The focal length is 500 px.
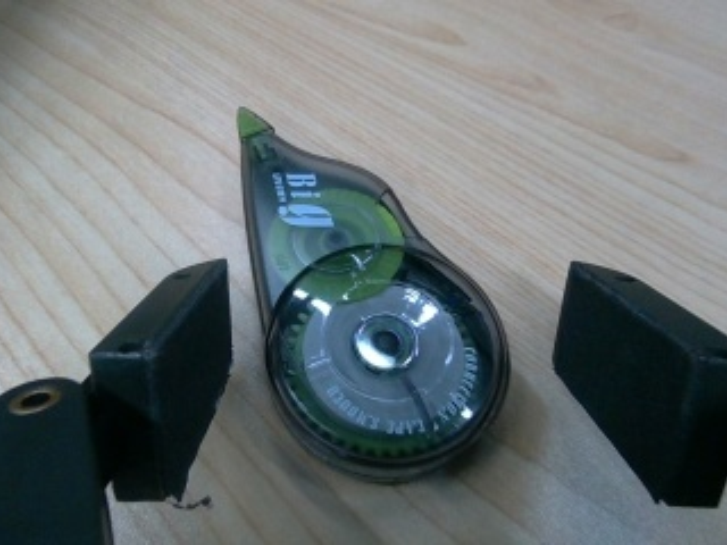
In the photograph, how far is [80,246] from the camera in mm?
121

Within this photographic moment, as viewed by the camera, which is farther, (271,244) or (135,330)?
(271,244)

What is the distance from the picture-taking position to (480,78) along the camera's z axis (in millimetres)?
170

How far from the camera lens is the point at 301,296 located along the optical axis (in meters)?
0.102

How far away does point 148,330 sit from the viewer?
0.066m

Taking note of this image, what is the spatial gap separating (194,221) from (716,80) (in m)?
0.187

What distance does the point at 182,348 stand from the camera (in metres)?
0.070

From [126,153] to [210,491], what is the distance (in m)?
0.096

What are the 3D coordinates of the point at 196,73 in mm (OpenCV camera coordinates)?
(-55, -65, 159)

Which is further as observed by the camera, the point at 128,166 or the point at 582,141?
the point at 582,141

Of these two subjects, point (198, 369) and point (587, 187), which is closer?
point (198, 369)

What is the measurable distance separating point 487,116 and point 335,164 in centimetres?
6.1

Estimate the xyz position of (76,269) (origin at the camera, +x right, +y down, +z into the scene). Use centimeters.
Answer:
(-7.0, -0.1, 11.8)

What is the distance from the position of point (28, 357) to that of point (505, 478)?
106 mm

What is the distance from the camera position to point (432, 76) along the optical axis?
16.8cm

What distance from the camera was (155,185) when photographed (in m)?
0.134

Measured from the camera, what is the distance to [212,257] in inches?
4.85

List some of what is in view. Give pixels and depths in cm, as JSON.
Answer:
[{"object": "tape roller", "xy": [371, 330], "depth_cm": 10.0}]
